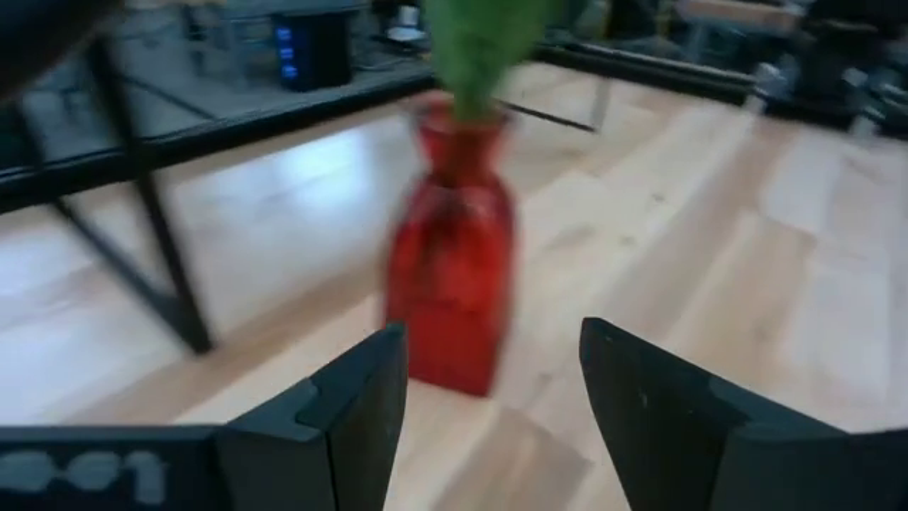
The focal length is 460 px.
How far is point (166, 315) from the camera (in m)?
0.23
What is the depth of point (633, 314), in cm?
26.0
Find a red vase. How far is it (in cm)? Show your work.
Pixel: (449, 283)
Endpoints: (392, 240), (514, 250)
Span in pixels = √((514 - 392)² + (250 - 240)²) = 122 px
Physical span ≈ 4.7 cm
Distance from the camera = focal length · physical span / span in pixels = 460 · 4.7 / 122 = 17.7 cm
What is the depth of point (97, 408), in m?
0.18
